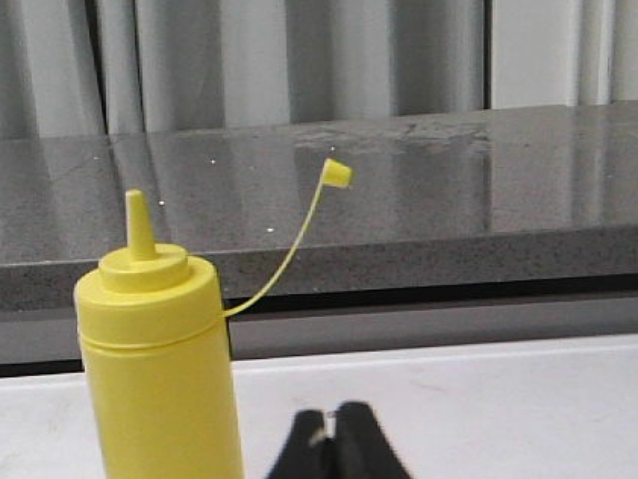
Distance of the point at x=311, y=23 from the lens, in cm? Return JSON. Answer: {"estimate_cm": 118.9}
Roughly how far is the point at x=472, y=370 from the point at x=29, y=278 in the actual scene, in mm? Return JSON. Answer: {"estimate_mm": 345}
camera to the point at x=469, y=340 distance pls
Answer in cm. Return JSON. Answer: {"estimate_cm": 61.1}
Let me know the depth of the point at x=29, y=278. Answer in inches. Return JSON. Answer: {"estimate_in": 22.7}
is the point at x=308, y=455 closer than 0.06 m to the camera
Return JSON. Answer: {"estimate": false}
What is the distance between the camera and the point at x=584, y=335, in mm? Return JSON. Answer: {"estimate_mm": 607}
